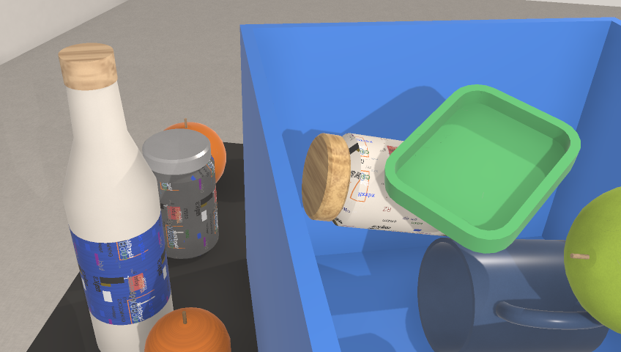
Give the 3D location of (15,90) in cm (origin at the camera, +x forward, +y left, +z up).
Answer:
(290.9, 148.3, 42.8)

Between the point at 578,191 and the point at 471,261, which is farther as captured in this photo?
the point at 578,191

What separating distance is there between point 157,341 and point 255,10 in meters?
3.982

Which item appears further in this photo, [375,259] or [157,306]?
[375,259]

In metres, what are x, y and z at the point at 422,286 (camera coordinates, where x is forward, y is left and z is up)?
(0.426, -0.082, -0.081)

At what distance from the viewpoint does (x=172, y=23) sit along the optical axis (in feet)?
12.637

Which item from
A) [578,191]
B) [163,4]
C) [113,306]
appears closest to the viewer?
[113,306]

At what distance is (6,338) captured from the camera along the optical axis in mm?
1603

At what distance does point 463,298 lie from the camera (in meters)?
0.433

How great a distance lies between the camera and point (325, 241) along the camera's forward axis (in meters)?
0.530

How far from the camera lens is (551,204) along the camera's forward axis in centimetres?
55.4

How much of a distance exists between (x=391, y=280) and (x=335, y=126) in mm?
150

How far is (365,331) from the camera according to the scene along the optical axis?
46.3 centimetres

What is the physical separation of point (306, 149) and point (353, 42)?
95 millimetres

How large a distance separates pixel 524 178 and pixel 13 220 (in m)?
2.066

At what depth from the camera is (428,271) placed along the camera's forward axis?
425mm

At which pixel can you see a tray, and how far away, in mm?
(481, 166), 355 mm

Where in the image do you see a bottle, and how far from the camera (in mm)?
(112, 207), 358 mm

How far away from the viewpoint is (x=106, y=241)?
37.0 cm
